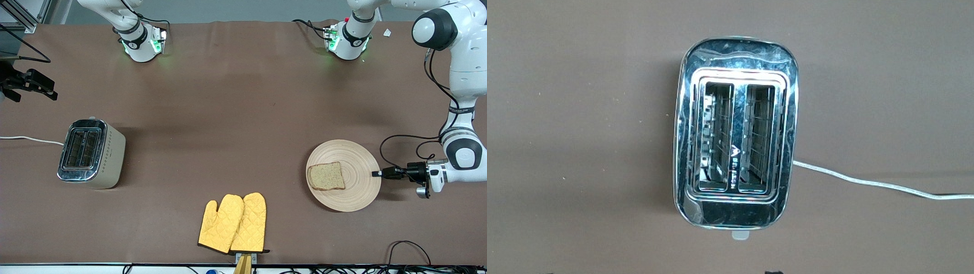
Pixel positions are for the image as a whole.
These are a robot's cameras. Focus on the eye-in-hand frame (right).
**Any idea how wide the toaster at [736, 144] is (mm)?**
155

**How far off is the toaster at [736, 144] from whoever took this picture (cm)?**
45.1

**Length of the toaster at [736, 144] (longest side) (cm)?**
24.4

